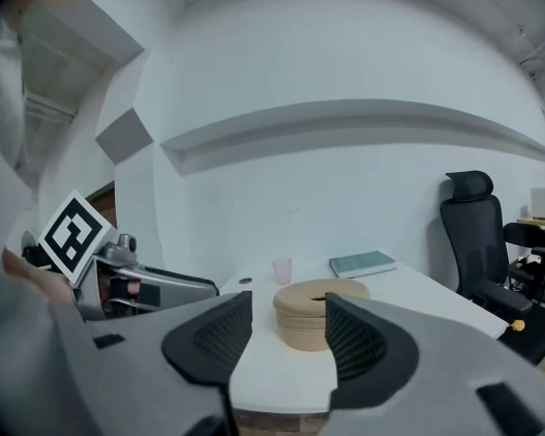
Q1. Range to the spot at x=410, y=208 (centimeters)?
A1. 63.2 cm

Q2. Is it the spot at x=203, y=183 or the spot at x=339, y=126 that's closer to the camera?
A2. The spot at x=339, y=126

Q3. Measure the straight-line distance from the spot at x=339, y=126 to the spot at x=410, y=208. (in centimeters)
A3. 56.4 cm

Q4. Give me the depth of the spot at x=164, y=169. (in centimeters)
A4. 72.9 cm

